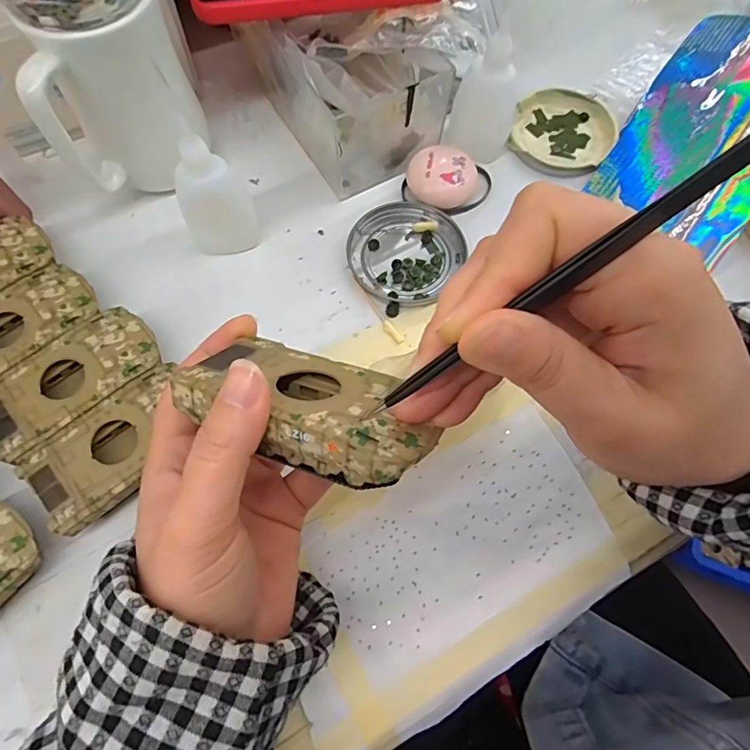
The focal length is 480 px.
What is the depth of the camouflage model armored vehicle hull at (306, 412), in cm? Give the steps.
Edge pixels: (174, 370), (428, 454)
Actual size ≈ 10.0 cm
Size in pixels = √((428 - 174)² + (454 - 370)²) = 268 px
Depth = focal length × actual size / size in pixels = 480 × 10.0 / 268 = 17.9 cm
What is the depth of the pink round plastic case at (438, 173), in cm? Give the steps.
Edge pixels: (406, 177), (478, 177)
Actual size ≈ 5.1 cm
Size in pixels = 478 - 406 = 72 px
Depth = focal length × actual size / size in pixels = 480 × 5.1 / 72 = 34.0 cm
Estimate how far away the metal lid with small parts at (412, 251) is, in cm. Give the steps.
Edge pixels: (345, 254), (468, 254)
Actual size ≈ 8.4 cm
Size in pixels = 468 - 345 = 123 px
Depth = focal length × actual size / size in pixels = 480 × 8.4 / 123 = 32.8 cm
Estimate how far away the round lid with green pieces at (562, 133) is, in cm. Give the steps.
Edge pixels: (508, 137), (618, 136)
Actual size ≈ 8.4 cm
Size in pixels = √((618 - 508)² + (137 - 136)²) = 110 px
Depth = focal length × actual size / size in pixels = 480 × 8.4 / 110 = 36.7 cm
